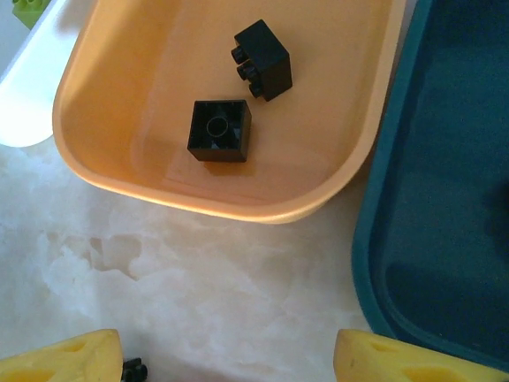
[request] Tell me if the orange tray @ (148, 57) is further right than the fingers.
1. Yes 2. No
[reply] 2.
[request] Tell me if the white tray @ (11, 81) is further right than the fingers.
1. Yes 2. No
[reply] 2.
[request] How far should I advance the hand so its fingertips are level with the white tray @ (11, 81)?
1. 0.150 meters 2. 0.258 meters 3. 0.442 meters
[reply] 1.
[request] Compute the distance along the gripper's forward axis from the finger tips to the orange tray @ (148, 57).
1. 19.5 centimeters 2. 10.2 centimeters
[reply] 1.
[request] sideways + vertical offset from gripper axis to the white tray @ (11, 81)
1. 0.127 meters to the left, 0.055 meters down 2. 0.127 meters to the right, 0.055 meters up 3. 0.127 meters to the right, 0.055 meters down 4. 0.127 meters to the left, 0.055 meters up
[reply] 4.
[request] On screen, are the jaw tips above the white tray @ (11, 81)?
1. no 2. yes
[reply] 1.
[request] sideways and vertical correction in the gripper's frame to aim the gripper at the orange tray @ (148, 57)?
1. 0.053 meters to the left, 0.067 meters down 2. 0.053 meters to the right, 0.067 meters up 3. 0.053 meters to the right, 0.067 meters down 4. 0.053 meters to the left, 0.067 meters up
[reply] 4.
